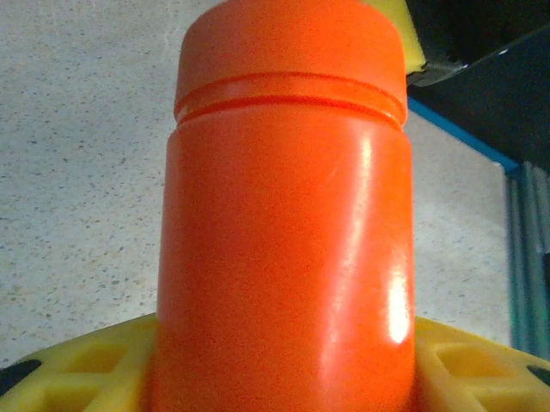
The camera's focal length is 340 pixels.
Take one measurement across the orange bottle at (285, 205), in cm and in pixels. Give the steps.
Real size ≈ 4.7 cm
Edges: (164, 204), (411, 208)
Apparent size = √((411 − 164)² + (208 − 204)²) = 247 px
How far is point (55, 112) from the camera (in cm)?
31.7
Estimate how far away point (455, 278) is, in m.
0.363
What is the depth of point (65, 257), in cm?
24.5
